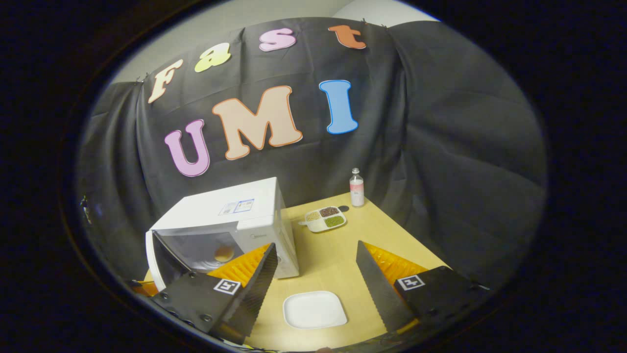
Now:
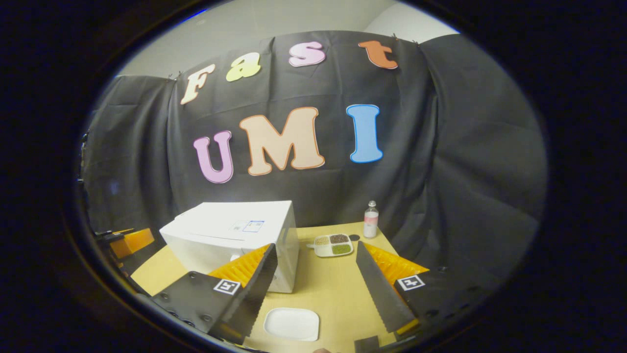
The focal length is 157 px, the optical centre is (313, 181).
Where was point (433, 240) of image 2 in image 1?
[420, 205]
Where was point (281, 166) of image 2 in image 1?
[259, 146]
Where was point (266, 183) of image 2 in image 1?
[246, 166]
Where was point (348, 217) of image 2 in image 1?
[333, 189]
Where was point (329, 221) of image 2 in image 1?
[316, 195]
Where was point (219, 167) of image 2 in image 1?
[194, 159]
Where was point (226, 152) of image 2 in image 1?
[200, 141]
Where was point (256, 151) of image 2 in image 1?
[232, 135]
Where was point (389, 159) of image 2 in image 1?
[365, 128]
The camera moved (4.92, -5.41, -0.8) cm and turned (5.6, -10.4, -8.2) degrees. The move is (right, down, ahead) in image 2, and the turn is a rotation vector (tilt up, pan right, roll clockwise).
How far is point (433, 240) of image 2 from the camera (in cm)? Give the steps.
Match in image 1: (420, 205)
Lens distortion: too large to triangulate
Depth by eye ≈ 63.9 cm
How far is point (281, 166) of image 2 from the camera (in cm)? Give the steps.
Match in image 1: (259, 146)
Lens distortion: too large to triangulate
Depth by eye ≈ 68.8 cm
